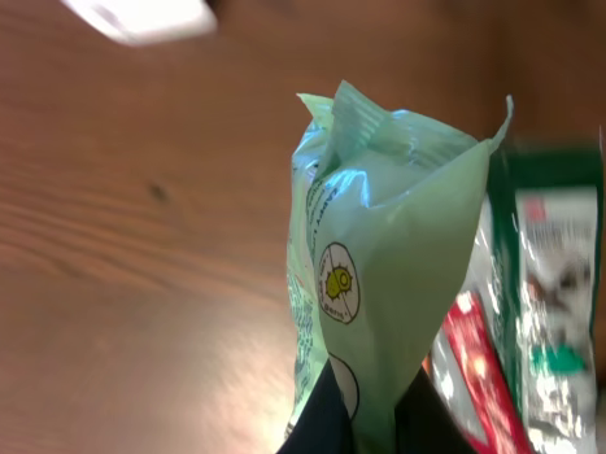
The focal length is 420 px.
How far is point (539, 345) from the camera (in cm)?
31.2
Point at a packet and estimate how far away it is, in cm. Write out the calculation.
Location: (544, 180)
Endpoints: (492, 306), (593, 306)
Apparent size = 593 − 492 = 101 px
True size ≈ 7.9 cm
Depth = focal length × true size ÷ apparent size = 420 × 7.9 ÷ 101 = 32.9 cm
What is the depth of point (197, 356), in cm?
35.6
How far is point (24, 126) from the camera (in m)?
0.35
